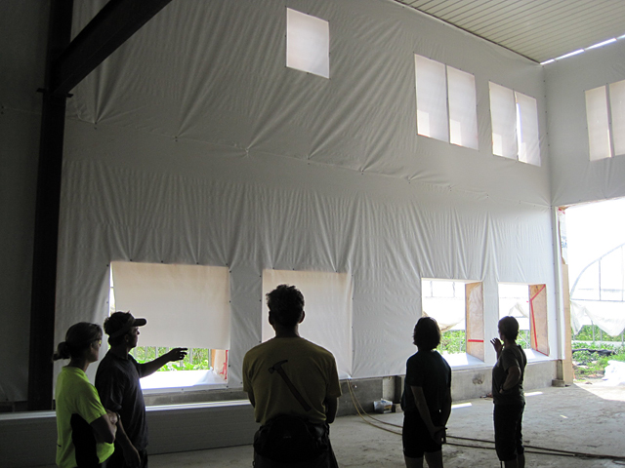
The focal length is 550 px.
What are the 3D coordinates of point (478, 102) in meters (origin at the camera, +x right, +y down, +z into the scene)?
(3.19, -2.53, 10.55)

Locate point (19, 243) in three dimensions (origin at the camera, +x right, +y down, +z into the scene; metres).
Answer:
(-3.04, 0.10, 5.67)

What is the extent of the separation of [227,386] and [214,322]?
0.81 metres

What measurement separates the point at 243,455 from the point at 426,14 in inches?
316

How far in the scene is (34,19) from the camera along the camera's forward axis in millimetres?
6016

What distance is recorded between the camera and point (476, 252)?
33.1 feet

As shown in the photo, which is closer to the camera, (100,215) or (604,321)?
(100,215)

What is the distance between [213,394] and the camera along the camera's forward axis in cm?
662

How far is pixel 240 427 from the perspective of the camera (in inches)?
235

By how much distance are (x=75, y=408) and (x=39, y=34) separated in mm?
5098

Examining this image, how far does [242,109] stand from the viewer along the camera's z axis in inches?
290

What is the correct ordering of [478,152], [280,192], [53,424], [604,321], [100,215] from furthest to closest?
[604,321] → [478,152] → [280,192] → [100,215] → [53,424]

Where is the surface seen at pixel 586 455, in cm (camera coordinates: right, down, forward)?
(269, 218, 539)

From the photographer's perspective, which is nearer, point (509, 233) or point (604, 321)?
point (509, 233)

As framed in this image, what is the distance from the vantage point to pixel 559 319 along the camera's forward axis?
1149cm

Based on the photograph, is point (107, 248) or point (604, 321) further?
point (604, 321)

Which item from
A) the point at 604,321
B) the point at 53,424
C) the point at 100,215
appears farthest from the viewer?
the point at 604,321

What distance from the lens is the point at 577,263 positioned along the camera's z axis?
55.3 ft

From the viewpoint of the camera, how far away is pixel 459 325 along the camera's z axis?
13977 mm

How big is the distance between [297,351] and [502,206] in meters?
9.44

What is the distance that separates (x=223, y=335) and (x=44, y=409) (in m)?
2.14

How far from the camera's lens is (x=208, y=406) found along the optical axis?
590 centimetres

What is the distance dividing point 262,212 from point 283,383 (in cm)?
540
